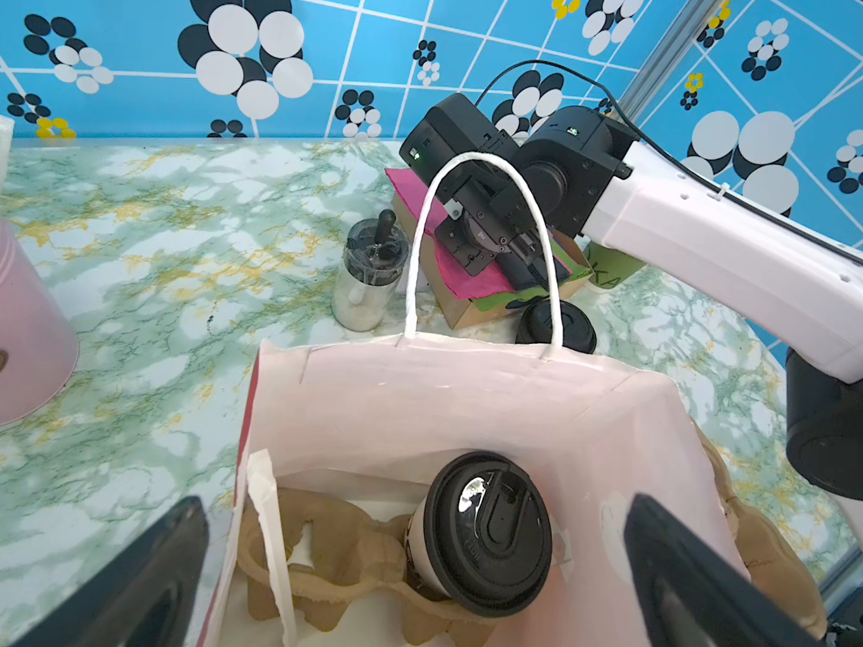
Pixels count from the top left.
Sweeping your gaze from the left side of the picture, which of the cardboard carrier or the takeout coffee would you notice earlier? the cardboard carrier
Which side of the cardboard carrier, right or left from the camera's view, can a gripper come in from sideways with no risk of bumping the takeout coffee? left
